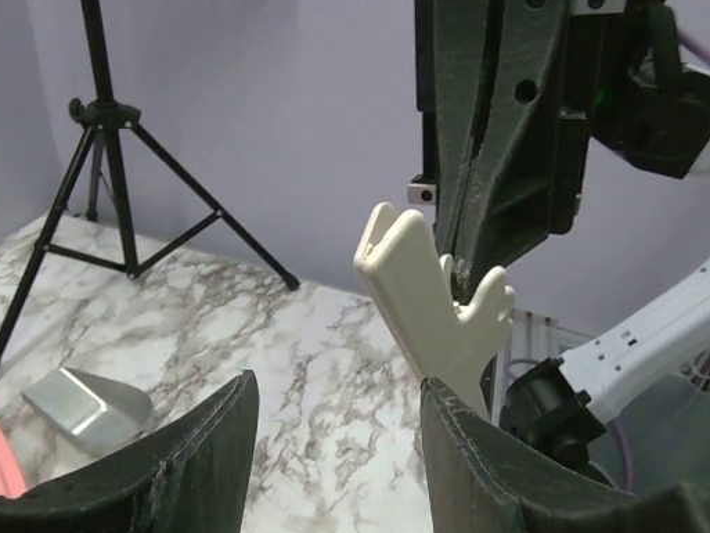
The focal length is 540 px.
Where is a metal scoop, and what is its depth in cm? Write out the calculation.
Pixel: (86, 404)
Edge pixels: (65, 438), (109, 380)
Size in the image = sqrt((109 - 65)^2 + (438 - 380)^2) = 73 px
Physical size: about 7.1 cm
Distance from the camera = focal length * physical size / size in the image = 540 * 7.1 / 73 = 52.5 cm
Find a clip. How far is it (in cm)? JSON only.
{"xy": [433, 310], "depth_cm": 14.4}
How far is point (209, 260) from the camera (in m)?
0.833
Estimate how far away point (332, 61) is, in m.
0.675
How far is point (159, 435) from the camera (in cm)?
10.2
